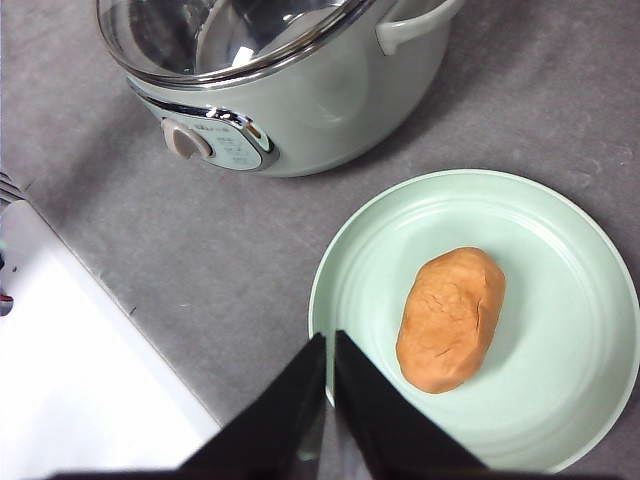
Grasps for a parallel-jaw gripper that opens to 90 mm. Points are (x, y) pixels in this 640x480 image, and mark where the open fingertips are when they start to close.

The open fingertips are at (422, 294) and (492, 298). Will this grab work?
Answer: No

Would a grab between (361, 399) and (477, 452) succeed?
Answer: No

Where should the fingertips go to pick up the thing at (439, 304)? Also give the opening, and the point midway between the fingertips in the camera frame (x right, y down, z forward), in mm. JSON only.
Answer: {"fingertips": [[394, 301], [512, 343]], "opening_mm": 76, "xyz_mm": [77, 52, 288]}

